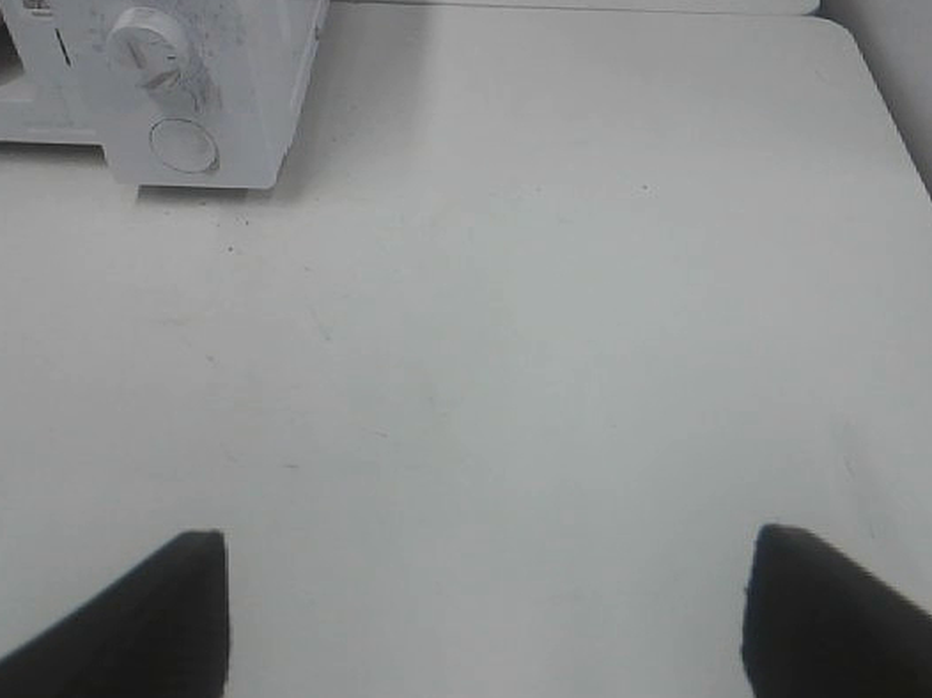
Measured from the fingertips, the large white knob at pixel [147, 41] is 393 mm away.
From the hand's current position, the microwave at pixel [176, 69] is to the left.
Depth-wise, along the approach, the microwave lies in front of the fingers by 364 mm.
